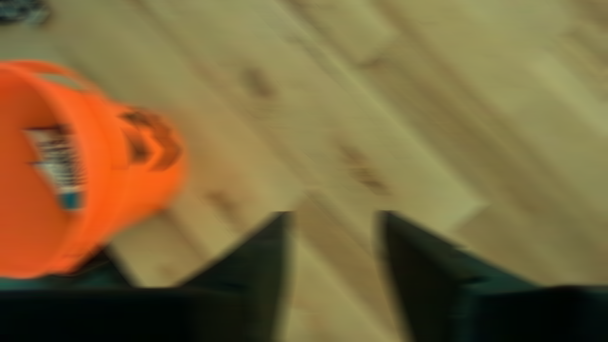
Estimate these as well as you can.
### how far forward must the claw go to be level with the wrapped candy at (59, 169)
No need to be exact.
Approximately 0.15 m

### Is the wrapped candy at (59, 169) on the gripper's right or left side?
Left

